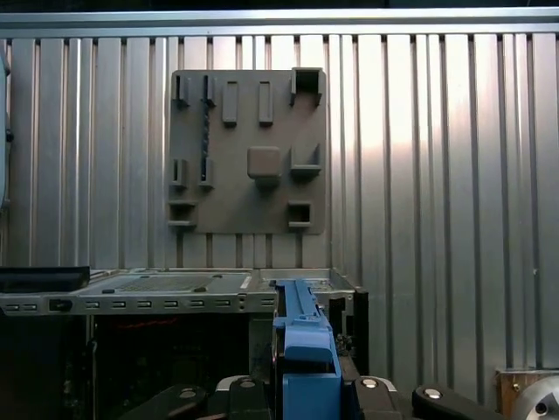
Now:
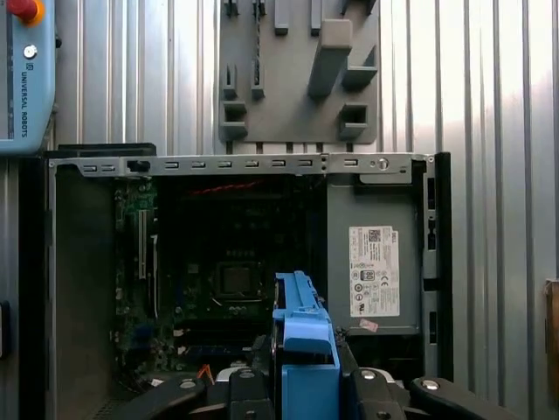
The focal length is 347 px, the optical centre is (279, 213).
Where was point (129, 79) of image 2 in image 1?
[82, 169]
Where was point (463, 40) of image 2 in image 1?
[412, 129]
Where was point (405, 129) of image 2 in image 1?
[355, 217]
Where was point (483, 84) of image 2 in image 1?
[433, 173]
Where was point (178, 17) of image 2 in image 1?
[130, 108]
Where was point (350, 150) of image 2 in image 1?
[300, 239]
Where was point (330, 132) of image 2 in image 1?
[279, 224]
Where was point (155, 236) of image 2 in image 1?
[94, 343]
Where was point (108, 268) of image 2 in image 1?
[56, 362]
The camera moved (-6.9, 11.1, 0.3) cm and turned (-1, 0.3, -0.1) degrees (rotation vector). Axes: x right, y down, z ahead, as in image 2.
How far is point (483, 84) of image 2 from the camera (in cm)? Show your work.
Same point in image 1: (433, 173)
Lens distortion: small
Corrected for the turn = (433, 173) rotated by (1, -0.3, 0.1) degrees = (431, 167)
Parallax in y = 167 − 84 = 83 px
Pixels from centre = 167 − 213 = -46 px
Depth = (focal length × move down − pixels from centre × move ahead) / parallax = (347 × 11.1 − (-46) × 0.3) / 83 = (3851.7 − (-13.8)) / 83 = 3865.5 / 83 = 46.6 cm
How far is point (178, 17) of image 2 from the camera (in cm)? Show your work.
Same point in image 1: (130, 108)
Lens distortion: small
Corrected for the turn = (130, 108) rotated by (1, -0.3, 0.1) degrees = (127, 101)
Parallax in y = 101 − 17 = 84 px
Pixels from centre = 101 − 213 = -112 px
Depth = (focal length × move down − pixels from centre × move ahead) / parallax = (347 × 11.1 − (-112) × 0.3) / 84 = (3851.7 − (-33.6)) / 84 = 3885.3 / 84 = 46.3 cm
